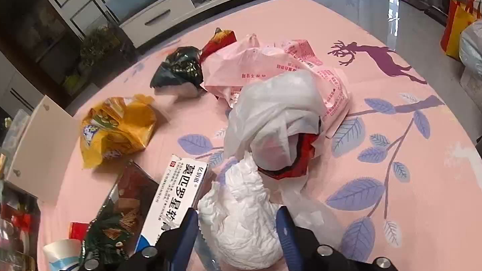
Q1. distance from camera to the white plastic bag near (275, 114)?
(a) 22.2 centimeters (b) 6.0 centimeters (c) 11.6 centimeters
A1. c

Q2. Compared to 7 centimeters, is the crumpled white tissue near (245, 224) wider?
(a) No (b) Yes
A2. a

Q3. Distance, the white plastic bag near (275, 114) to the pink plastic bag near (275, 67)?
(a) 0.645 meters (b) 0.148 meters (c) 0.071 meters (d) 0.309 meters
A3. c

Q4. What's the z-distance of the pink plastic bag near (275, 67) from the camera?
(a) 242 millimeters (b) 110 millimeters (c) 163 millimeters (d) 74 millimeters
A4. c

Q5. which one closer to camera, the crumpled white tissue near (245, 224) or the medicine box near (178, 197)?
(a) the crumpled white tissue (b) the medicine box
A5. a

